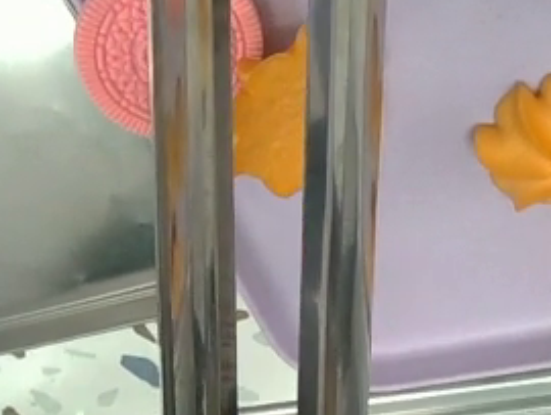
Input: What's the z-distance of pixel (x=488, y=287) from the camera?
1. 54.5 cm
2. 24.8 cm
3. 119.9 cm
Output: 2
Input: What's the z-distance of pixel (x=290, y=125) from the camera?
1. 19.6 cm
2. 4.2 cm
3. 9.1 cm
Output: 1
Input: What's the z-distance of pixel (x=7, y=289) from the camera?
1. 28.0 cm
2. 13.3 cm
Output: 1
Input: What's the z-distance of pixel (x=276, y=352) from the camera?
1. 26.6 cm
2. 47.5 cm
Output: 1
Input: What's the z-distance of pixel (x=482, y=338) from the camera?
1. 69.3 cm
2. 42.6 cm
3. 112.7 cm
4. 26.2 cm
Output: 4
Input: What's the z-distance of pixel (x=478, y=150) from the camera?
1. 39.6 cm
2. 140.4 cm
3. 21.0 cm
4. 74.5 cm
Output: 3
